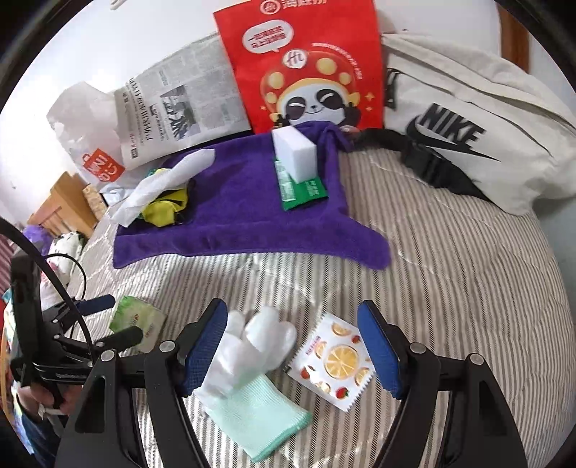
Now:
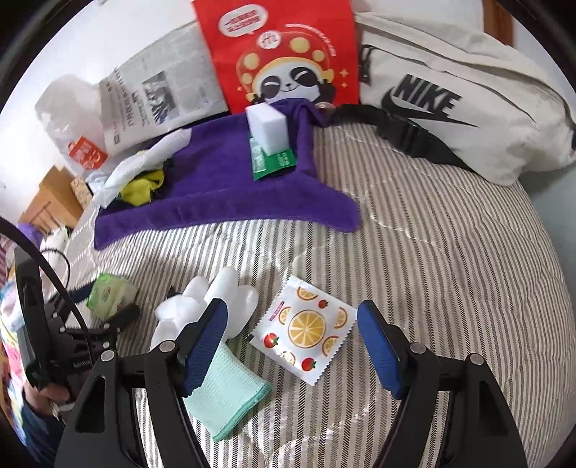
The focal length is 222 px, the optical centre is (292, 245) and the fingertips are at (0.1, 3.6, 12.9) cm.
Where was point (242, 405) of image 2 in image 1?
[283, 431]
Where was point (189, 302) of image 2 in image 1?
[232, 340]
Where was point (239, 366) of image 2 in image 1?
[278, 395]
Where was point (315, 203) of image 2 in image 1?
[347, 239]
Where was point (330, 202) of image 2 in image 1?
[361, 238]
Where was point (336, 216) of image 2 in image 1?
[366, 253]
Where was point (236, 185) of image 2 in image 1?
[266, 214]
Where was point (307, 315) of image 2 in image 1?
[342, 350]
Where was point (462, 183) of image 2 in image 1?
[481, 215]
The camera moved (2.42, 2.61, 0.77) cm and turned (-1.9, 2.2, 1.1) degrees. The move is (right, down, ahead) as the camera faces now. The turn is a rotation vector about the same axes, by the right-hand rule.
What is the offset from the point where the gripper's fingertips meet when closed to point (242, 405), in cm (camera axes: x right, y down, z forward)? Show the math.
In image 1: (283, 431)
Lens distortion: too large to triangulate
Estimated depth ≈ 11.5 cm
Right of the camera ≈ -3.3 cm
Down from the camera ≈ 10.5 cm
Offset = (right, down, depth) − fingertips = (-3.3, 10.5, 11.5) − (0.1, 3.6, 12.9) = (-3.4, 6.9, -1.4) cm
Between the fingers? no
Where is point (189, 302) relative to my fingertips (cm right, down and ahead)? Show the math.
In image 1: (232, 340)
Lens distortion: too large to triangulate
Estimated depth ≈ 14.2 cm
Right of the camera ≈ -7.3 cm
Down from the camera ≈ 4.1 cm
Offset = (right, down, depth) − fingertips = (-7.3, 4.1, 14.2) − (0.1, 3.6, 12.9) = (-7.4, 0.5, 1.3) cm
Between the fingers? no
